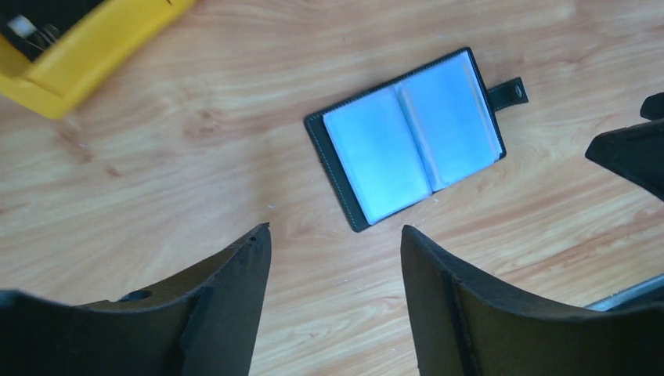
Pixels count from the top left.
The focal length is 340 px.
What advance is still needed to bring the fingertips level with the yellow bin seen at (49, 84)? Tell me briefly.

Estimated 9.0 centimetres.

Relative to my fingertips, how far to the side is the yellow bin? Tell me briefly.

16.7 centimetres left or so.

